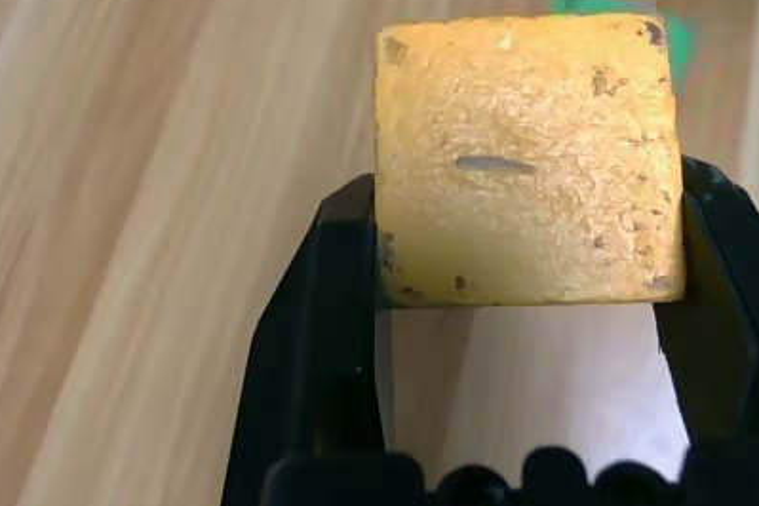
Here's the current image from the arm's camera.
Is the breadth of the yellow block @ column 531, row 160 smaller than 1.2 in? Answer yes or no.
no

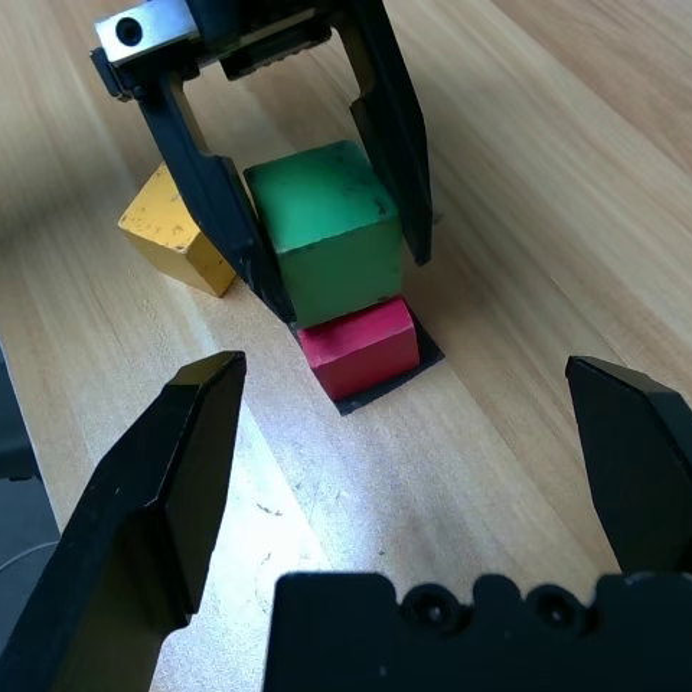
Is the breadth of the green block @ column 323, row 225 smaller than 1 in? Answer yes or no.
no

